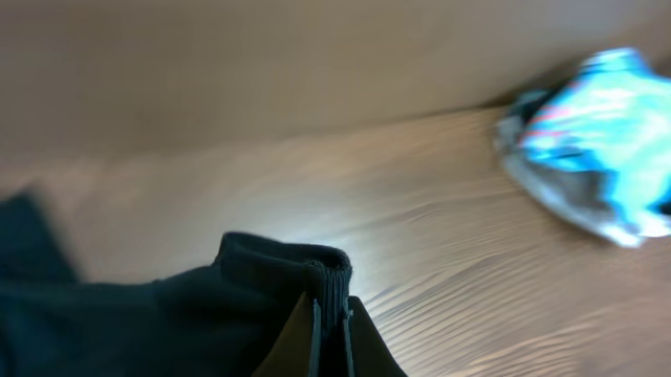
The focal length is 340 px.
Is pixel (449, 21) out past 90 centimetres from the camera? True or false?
false

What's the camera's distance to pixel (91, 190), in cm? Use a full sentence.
Seen from the camera, pixel (91, 190) lies at a depth of 41.8 centimetres.

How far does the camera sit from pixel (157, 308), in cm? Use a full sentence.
The depth of pixel (157, 308) is 37.3 centimetres.

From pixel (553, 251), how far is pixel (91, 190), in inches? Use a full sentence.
The straight-line distance between pixel (553, 251) and pixel (91, 190) is 26.1 inches.

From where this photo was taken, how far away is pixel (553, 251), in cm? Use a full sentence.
In camera coordinates, pixel (553, 251) has a depth of 53.4 centimetres.

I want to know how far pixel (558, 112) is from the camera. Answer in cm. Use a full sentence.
Along the camera's viewing axis, pixel (558, 112) is 50.4 centimetres out.

